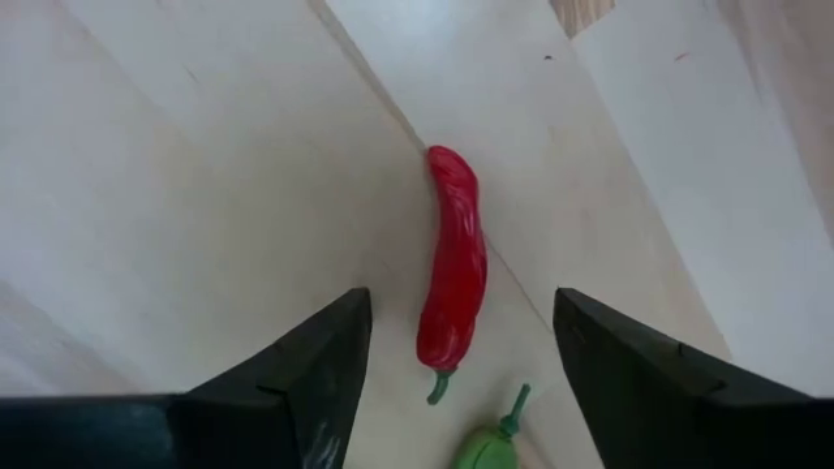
Question: Which way, and how far, should the hand shift sideways to be centered on the red chilli? Answer in m.
Answer: Left: 0.002 m.

Question: vertical distance from gripper axis to the red chilli (end-effector frame)? Answer in m.
Answer: Up: 0.013 m.

